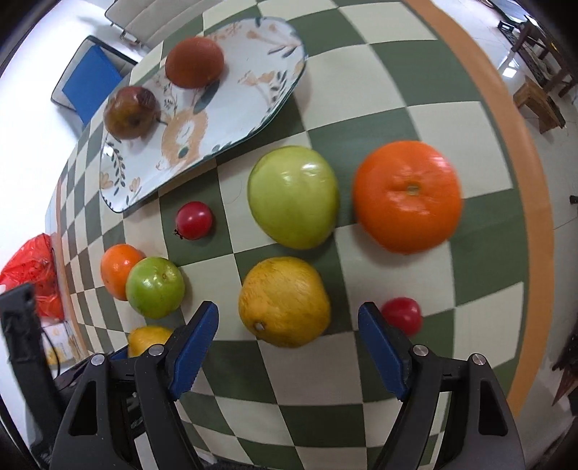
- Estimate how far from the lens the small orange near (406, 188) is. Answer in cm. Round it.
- Close to 9 cm.
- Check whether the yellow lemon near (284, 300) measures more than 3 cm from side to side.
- yes
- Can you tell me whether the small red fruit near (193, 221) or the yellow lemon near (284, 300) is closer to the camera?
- The yellow lemon is nearer the lens.
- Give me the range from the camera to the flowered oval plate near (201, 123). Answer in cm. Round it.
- Somewhere near 17 cm.
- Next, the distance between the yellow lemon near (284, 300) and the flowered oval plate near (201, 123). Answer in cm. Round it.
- Close to 17 cm.
